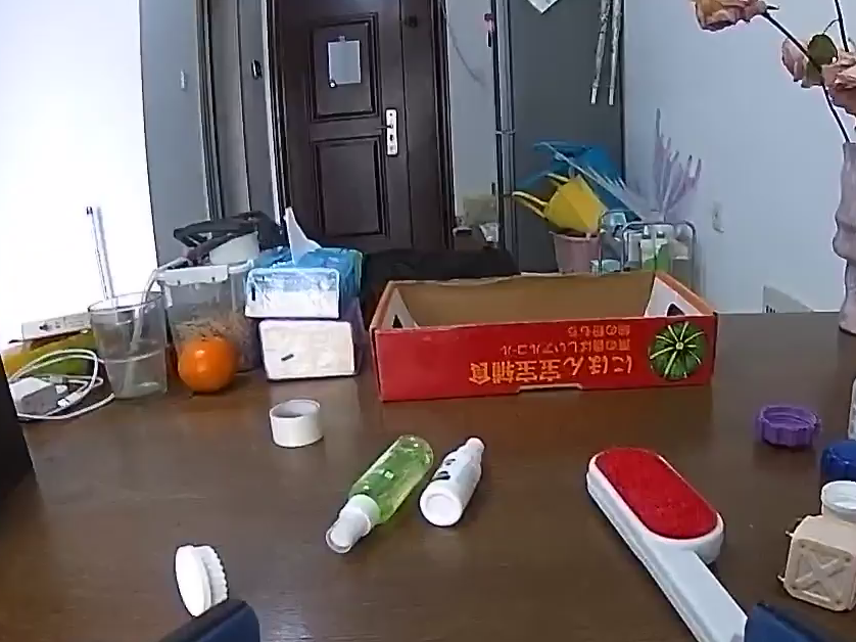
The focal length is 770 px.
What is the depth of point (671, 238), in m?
2.359
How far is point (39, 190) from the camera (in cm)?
260.0
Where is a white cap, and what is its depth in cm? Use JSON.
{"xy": [357, 518], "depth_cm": 46.5}
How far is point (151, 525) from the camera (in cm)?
50.0
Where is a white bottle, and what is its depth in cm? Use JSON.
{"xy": [447, 495], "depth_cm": 48.7}
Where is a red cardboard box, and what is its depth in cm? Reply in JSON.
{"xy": [516, 333], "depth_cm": 69.6}
